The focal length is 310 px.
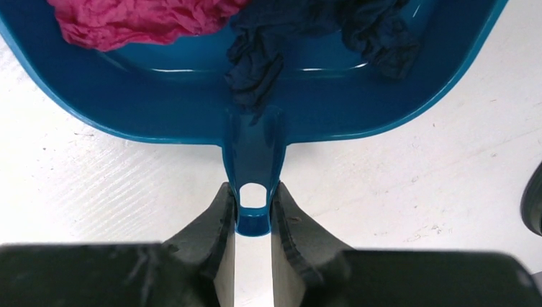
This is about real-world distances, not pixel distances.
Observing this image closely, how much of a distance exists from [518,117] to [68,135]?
0.234 meters

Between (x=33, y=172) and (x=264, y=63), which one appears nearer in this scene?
(x=264, y=63)

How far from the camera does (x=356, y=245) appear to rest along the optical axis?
246 millimetres

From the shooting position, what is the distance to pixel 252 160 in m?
0.113

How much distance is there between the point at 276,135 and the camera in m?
0.105

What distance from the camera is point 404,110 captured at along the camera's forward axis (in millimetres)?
92

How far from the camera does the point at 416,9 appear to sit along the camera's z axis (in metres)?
0.099

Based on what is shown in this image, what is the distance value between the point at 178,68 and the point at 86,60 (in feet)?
0.096

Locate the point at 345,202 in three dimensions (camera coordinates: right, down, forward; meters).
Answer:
(0.048, 0.032, 0.206)

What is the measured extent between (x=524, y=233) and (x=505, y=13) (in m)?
0.224

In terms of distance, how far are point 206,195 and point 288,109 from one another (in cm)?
9.6

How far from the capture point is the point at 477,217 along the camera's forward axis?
0.245 meters

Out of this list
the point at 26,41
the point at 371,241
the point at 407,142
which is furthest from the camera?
the point at 371,241

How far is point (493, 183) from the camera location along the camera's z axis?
0.712 feet

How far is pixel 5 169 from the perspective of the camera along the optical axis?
14.5 cm

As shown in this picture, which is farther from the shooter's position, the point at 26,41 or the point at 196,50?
the point at 196,50

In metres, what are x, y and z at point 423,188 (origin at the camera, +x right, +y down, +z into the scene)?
(0.100, 0.023, 0.208)

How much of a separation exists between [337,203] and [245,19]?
0.143m

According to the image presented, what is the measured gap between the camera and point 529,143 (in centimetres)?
19.3

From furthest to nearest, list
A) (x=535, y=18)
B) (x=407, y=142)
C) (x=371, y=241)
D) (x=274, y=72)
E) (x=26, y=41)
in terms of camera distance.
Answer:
(x=371, y=241) > (x=407, y=142) > (x=535, y=18) > (x=274, y=72) > (x=26, y=41)

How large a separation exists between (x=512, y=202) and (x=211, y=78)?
246mm

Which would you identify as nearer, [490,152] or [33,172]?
[33,172]

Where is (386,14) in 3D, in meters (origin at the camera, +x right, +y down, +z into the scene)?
(0.035, -0.042, 0.094)
